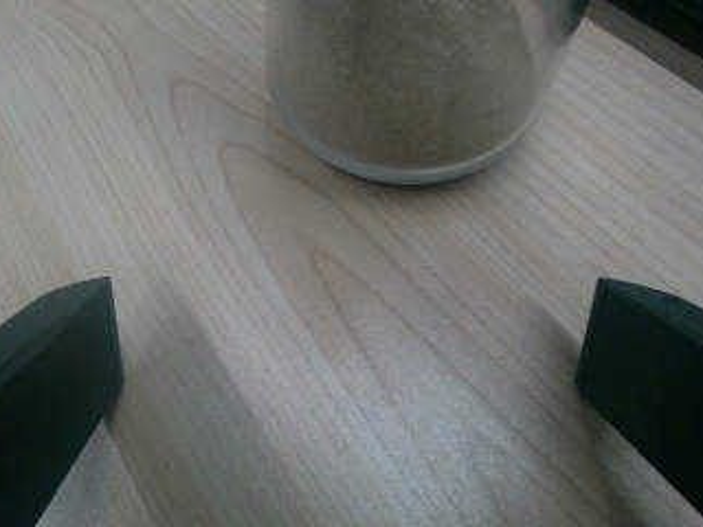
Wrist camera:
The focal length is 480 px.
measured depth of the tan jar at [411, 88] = 94 millimeters
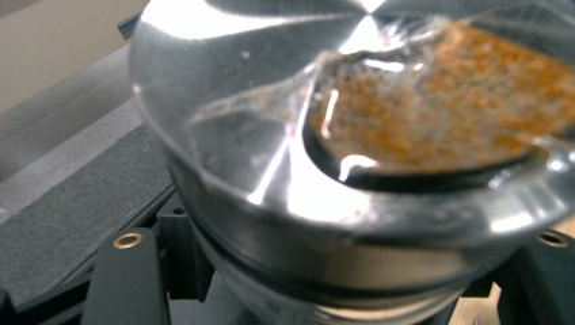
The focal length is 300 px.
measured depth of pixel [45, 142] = 1410 millimeters
